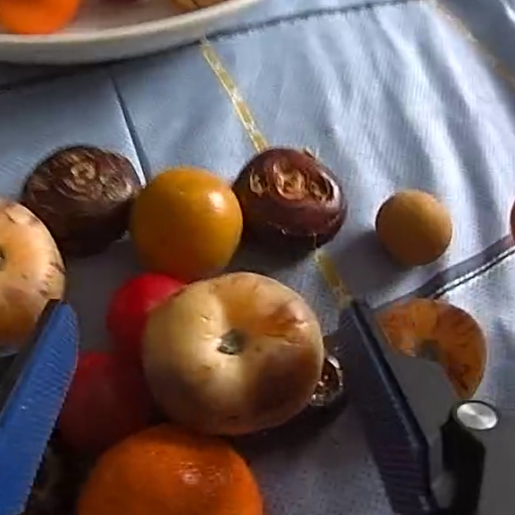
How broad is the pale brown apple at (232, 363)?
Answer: 45mm
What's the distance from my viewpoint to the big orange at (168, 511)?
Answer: 104mm
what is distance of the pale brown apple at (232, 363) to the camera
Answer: 121mm
